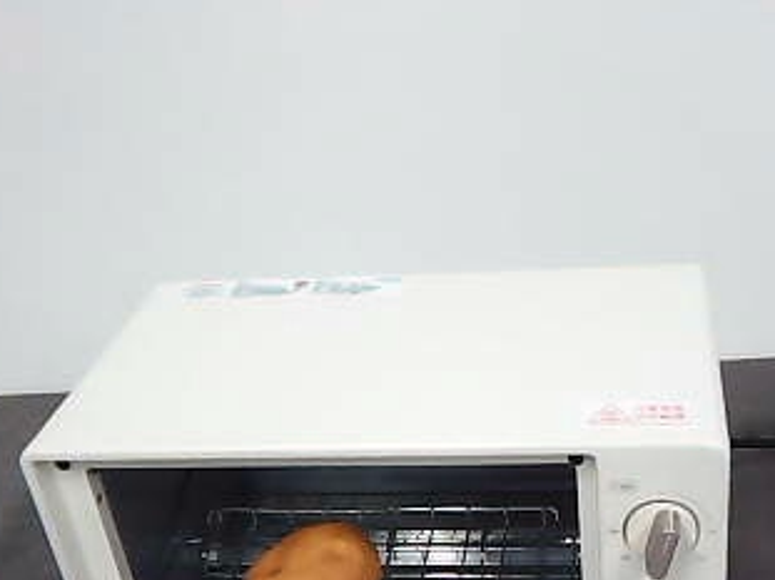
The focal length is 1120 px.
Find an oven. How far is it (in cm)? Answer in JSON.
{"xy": [419, 357], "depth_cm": 63.4}
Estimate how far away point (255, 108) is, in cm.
91.1
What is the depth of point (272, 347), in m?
0.658
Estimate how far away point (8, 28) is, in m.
0.887
